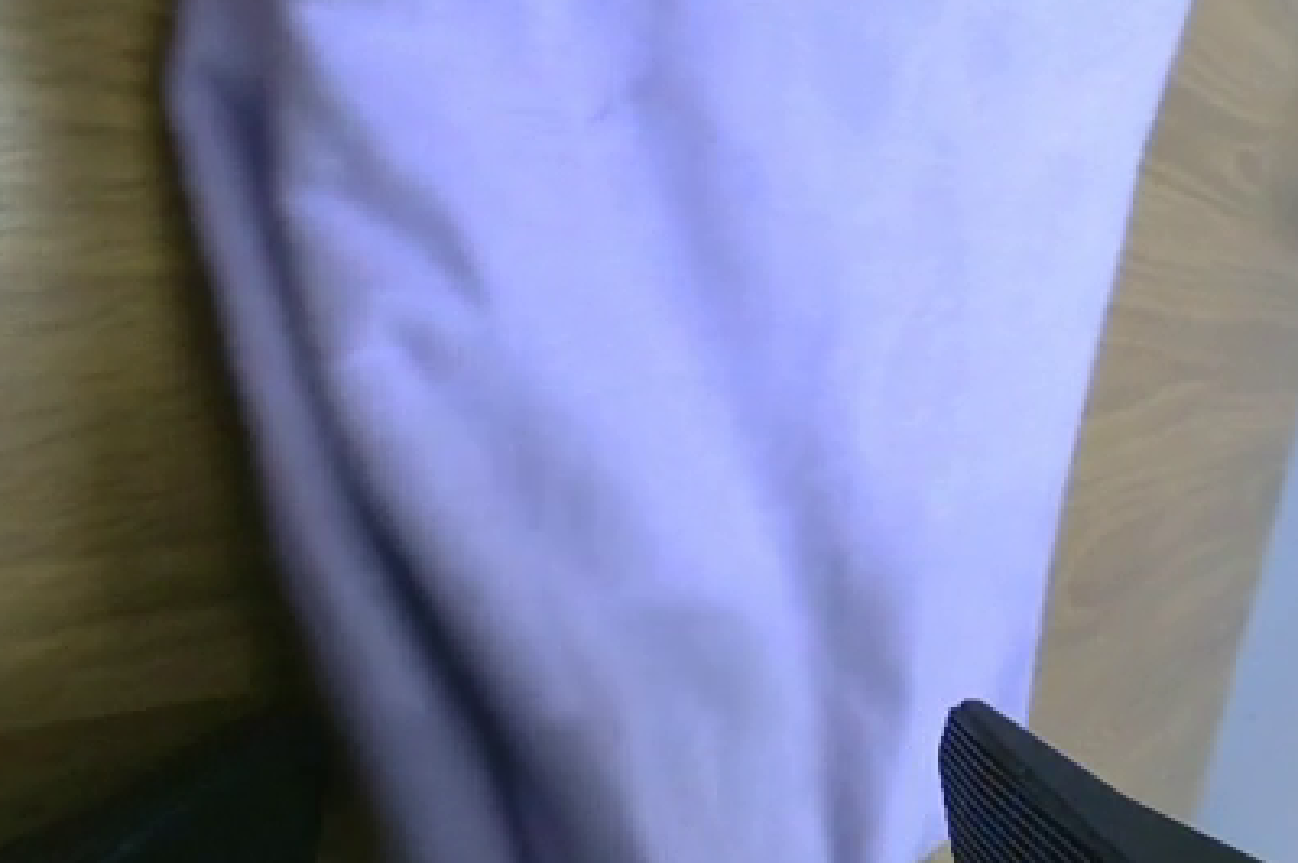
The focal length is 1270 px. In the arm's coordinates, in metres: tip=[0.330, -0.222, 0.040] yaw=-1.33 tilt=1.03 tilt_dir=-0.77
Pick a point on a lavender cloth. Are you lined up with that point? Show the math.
Lavender cloth: at (660, 134)
Going straight down, the gripper lands at: (602, 703)
Offset right in the image ~ 0.029 m
Offset up in the image ~ 0.062 m
Image right, in the arm's axes = (cos(yaw), sin(yaw)) = (cos(-1.33), sin(-1.33)) = (0.238, -0.971)
Image up, in the arm's axes = (-sin(yaw), cos(yaw)) = (0.971, 0.238)
Move = offset right * image right + offset up * image up = 0.029 * (0.238, -0.971) + 0.062 * (0.971, 0.238) = (0.067, -0.013) m
New position = tip + move = (0.330, -0.222) + (0.067, -0.013) = (0.397, -0.235) m
Length of the move = sqrt(0.067**2 + (-0.013)**2) = 0.068 m
Lined up (within 0.02 m)? 0.068 >= 0.02, so no
